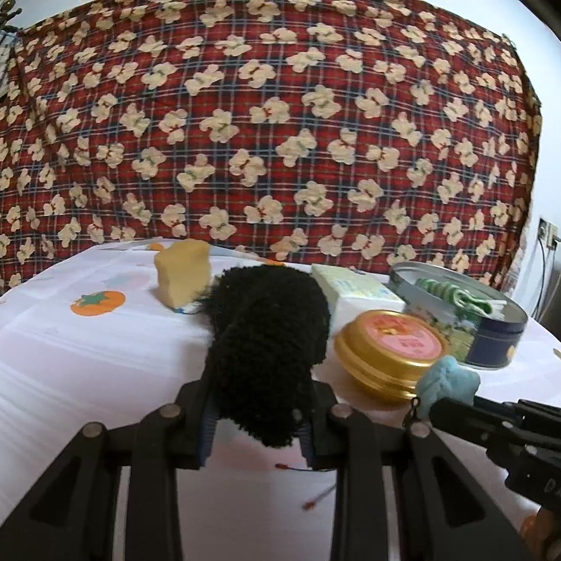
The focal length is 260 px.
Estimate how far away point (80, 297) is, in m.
0.328
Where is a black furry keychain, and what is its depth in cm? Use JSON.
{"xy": [269, 316], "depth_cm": 9.7}
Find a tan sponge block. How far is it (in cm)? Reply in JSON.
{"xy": [182, 266], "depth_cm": 29.5}
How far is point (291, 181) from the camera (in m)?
0.485
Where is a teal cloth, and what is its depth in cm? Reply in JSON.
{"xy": [446, 378], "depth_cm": 12.0}
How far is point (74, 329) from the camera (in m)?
0.252
